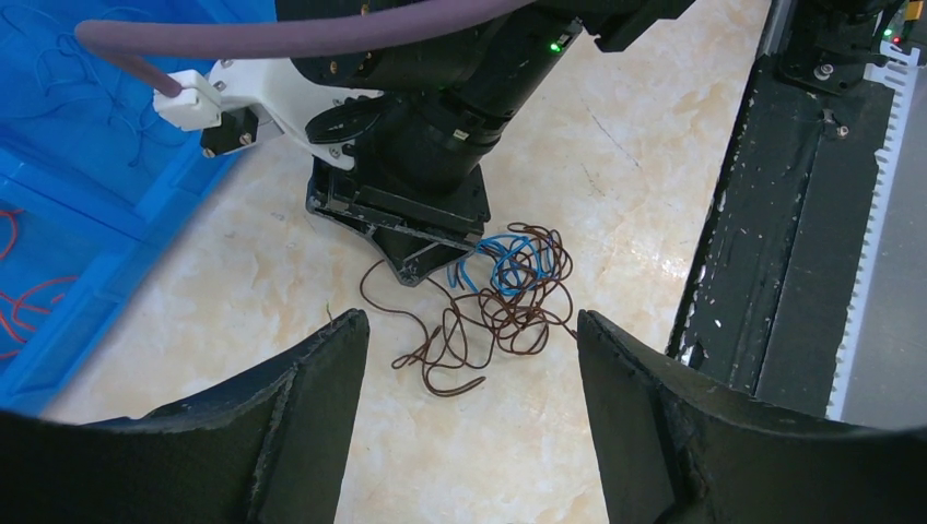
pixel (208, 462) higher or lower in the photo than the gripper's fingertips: lower
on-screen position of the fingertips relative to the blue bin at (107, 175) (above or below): below
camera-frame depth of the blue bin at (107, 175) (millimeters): 356
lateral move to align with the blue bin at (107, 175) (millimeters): left by 278
